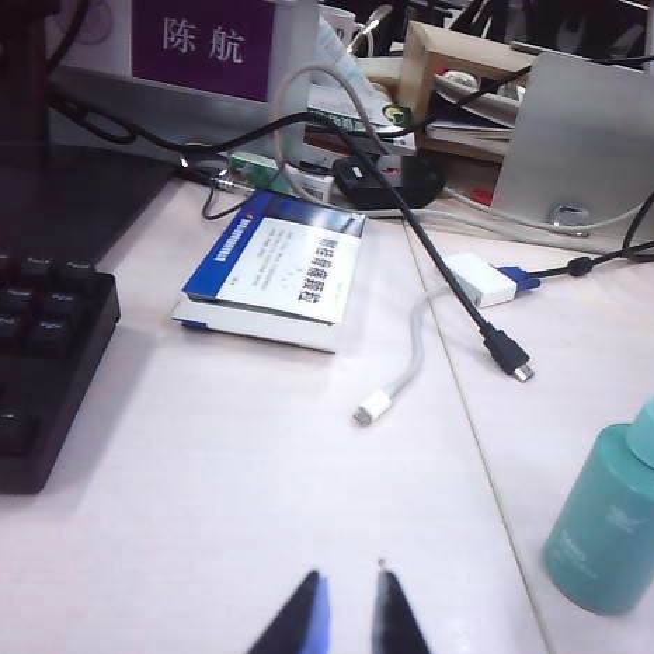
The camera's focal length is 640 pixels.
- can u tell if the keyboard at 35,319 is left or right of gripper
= left
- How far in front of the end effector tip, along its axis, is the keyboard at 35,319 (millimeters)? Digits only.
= 207
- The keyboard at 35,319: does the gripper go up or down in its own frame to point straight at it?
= down
